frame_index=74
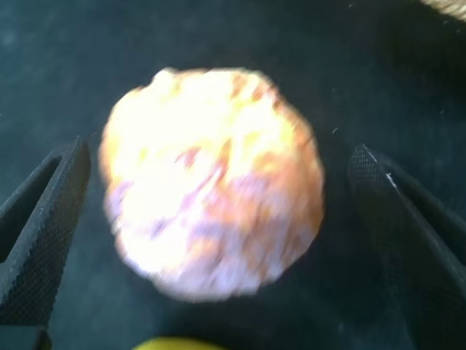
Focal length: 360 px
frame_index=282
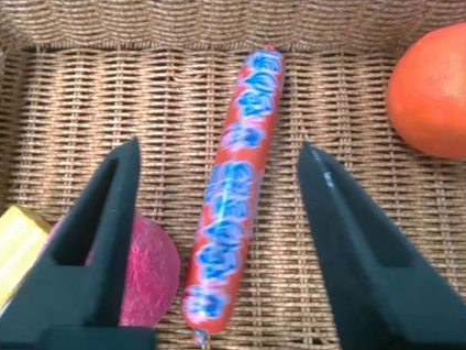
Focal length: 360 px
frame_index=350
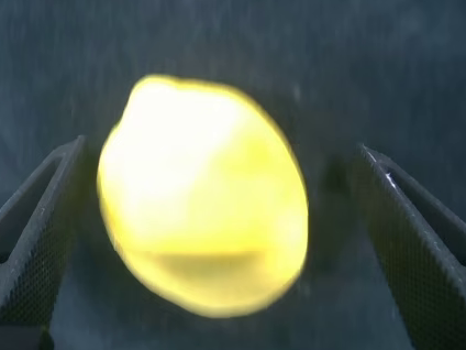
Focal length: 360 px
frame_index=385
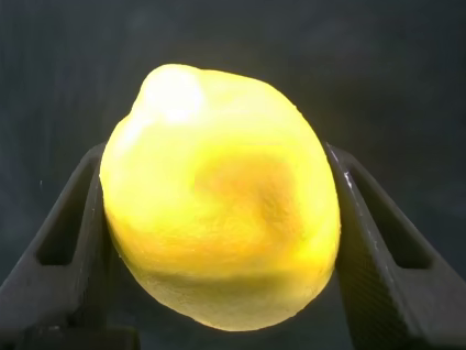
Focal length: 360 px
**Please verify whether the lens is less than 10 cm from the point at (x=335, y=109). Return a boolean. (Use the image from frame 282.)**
false

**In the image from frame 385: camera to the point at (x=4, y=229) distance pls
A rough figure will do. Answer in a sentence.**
From where the picture was taken, the point at (x=4, y=229) is about 18 cm away.

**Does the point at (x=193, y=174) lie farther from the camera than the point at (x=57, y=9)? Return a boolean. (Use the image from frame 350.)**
false

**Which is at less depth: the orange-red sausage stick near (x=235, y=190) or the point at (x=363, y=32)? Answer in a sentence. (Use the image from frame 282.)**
Comparing the orange-red sausage stick near (x=235, y=190) and the point at (x=363, y=32), the smaller distance from the camera belongs to the orange-red sausage stick near (x=235, y=190).

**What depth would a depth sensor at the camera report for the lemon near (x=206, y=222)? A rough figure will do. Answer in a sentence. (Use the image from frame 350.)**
The camera depth at the lemon near (x=206, y=222) is 10 cm.

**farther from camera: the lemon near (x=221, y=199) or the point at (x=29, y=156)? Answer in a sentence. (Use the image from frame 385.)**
Between the lemon near (x=221, y=199) and the point at (x=29, y=156), the one lying at greater depth is the point at (x=29, y=156).

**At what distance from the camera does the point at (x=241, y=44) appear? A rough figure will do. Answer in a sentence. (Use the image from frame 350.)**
The z-distance from the camera to the point at (x=241, y=44) is 13 cm.

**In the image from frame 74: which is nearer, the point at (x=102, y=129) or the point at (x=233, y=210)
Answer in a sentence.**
Comparing the point at (x=102, y=129) and the point at (x=233, y=210), the smaller distance from the camera belongs to the point at (x=233, y=210).

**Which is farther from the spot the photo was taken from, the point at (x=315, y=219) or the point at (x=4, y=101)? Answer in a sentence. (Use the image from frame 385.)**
Looking at the point at (x=315, y=219) and the point at (x=4, y=101), the one further back is the point at (x=4, y=101).

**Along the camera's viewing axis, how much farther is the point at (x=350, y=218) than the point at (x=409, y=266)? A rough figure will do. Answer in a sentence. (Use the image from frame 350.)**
The distance from the camera to the point at (x=350, y=218) exceeds that to the point at (x=409, y=266) by 6 cm.

